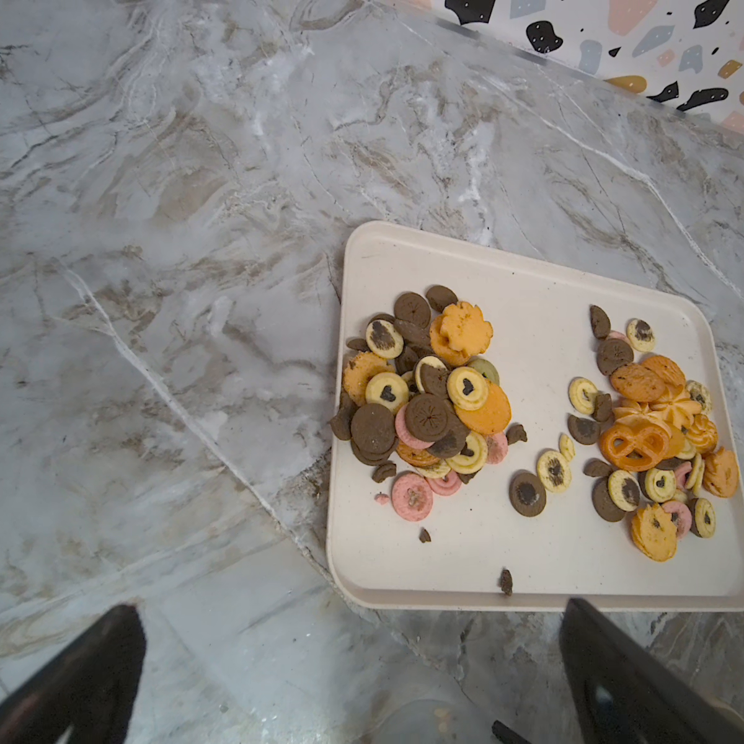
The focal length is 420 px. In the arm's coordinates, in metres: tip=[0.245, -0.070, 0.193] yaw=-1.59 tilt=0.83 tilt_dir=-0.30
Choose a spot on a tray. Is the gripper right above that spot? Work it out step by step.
Tray: pixel (538, 568)
Spot straight below the gripper: (267, 568)
Error right in the image ~ 0.198 m
Error up in the image ~ -0.003 m
Image right, in the arm's axes = (cos(yaw), sin(yaw)) = (cos(-1.59), sin(-1.59)) = (-0.019, -1.000)
Image up, in the arm's axes = (-sin(yaw), cos(yaw)) = (1.000, -0.019)
Move = error right * image right + error up * image up = 0.198 * (-0.019, -1.000) + (-0.003) * (1.000, -0.019) = (-0.007, -0.198) m
Goal = tip + move = (0.245, -0.070) + (-0.007, -0.198) = (0.238, -0.268) m
Length of the move = sqrt((-0.007)**2 + (-0.198)**2) = 0.198 m
Lined up (within 0.02 m)? 0.198 >= 0.02, so no
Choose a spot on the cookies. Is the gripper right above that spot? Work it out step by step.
Cookies: pixel (428, 399)
Spot straight below the gripper: (267, 568)
Error right in the image ~ 0.095 m
Error up in the image ~ 0.099 m
Image right, in the arm's axes = (cos(yaw), sin(yaw)) = (cos(-1.59), sin(-1.59)) = (-0.019, -1.000)
Image up, in the arm's axes = (-sin(yaw), cos(yaw)) = (1.000, -0.019)
Move = error right * image right + error up * image up = 0.095 * (-0.019, -1.000) + 0.099 * (1.000, -0.019) = (0.097, -0.097) m
Goal = tip + move = (0.245, -0.070) + (0.097, -0.097) = (0.342, -0.167) m
Length of the move = sqrt(0.097**2 + (-0.097)**2) = 0.137 m
Lined up (within 0.02 m)? 0.137 >= 0.02, so no
